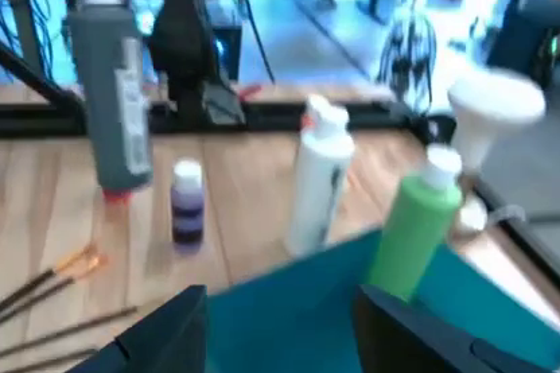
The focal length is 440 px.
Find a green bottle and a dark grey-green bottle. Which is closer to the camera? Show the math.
Green bottle: pixel (428, 199), depth: about 34.3 cm
Dark grey-green bottle: pixel (105, 32), depth: about 29.6 cm
Compare the depths: 29.6 < 34.3
Closer to the camera: dark grey-green bottle
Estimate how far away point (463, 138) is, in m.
0.48
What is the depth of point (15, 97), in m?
0.68
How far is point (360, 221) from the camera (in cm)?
53.5
